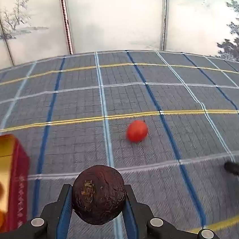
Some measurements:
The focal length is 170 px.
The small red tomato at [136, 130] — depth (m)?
0.248 meters
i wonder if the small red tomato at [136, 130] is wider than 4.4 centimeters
No
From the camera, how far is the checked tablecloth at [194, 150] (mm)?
245 millimeters
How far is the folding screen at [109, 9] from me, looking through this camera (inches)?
25.1 inches
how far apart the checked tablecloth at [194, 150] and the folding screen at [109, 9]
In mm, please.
764 millimeters
